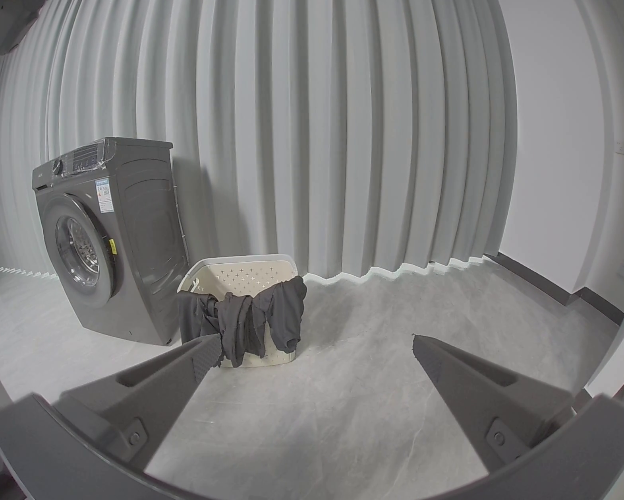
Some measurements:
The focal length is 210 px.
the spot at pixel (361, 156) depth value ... 1.019m
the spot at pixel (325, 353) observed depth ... 0.778m
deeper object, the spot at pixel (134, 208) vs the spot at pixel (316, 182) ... the spot at pixel (316, 182)
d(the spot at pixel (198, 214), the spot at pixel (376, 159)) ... 1.048m
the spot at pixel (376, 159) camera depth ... 1.040m
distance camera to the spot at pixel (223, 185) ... 1.019m
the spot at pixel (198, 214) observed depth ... 1.077m
